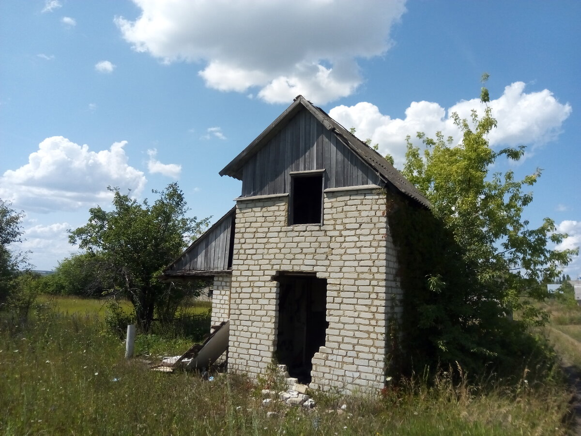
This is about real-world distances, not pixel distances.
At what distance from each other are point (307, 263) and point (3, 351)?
21.1 ft

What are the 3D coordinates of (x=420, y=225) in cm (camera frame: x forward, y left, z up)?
(941, -297, -18)

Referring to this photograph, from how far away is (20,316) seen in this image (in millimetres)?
13508

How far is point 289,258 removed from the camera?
938cm

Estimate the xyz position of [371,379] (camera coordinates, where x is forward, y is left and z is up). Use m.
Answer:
(8.03, -1.57, -3.15)

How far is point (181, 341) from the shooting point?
1320 centimetres

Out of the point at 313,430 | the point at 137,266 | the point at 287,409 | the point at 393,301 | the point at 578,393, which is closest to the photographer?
the point at 313,430

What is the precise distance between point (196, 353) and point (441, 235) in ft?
22.0

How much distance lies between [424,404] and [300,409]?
85.5 inches

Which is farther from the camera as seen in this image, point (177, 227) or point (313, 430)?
point (177, 227)

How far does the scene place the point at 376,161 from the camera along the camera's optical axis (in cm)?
1060

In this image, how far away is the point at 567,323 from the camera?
25.4 metres

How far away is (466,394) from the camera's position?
280 inches

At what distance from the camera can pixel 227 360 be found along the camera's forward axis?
393 inches

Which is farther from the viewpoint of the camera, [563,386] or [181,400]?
[563,386]

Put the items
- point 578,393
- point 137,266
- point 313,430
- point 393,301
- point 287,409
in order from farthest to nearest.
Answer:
1. point 137,266
2. point 578,393
3. point 393,301
4. point 287,409
5. point 313,430

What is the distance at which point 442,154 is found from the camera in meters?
15.6

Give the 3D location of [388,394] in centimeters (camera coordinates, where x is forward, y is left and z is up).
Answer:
(779, -184, -332)

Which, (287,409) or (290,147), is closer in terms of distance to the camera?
(287,409)

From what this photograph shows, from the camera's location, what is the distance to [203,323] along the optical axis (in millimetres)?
15664

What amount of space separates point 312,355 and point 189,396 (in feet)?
18.3

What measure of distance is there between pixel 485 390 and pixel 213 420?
5.17m

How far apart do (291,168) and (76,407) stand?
6.27 meters
